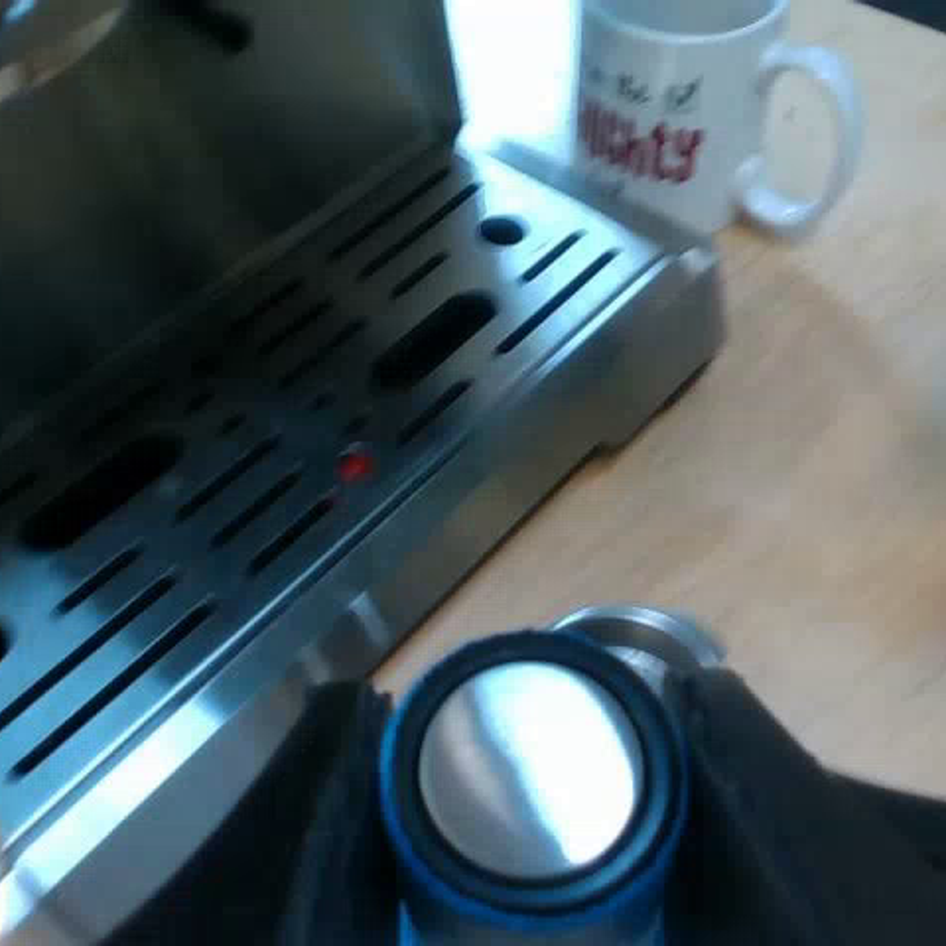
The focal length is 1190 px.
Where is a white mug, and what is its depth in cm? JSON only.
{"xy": [702, 109], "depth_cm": 46.1}
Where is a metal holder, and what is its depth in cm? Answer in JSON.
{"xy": [637, 631], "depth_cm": 32.3}
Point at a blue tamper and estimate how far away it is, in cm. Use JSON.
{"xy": [535, 773], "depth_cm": 9.4}
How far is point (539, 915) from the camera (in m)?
0.089
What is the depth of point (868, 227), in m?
0.518
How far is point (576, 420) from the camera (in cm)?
39.6
